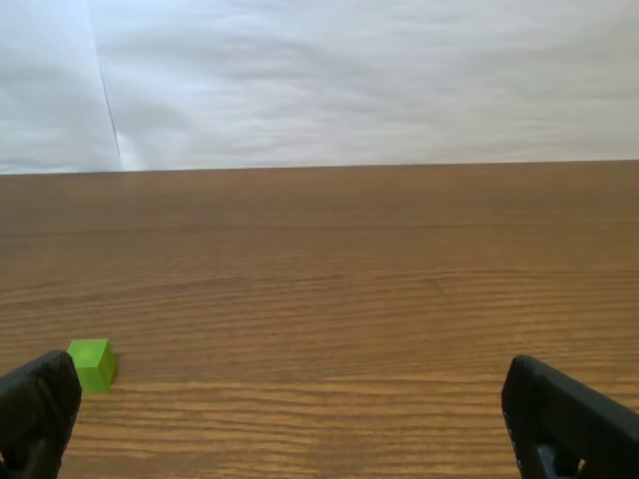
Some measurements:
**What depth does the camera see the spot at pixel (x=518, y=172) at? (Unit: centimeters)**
63.4 cm

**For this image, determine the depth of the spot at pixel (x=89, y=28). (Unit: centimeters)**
51.8 cm

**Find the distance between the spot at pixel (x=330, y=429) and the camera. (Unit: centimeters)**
27.7 cm

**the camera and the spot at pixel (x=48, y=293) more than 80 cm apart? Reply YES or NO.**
NO

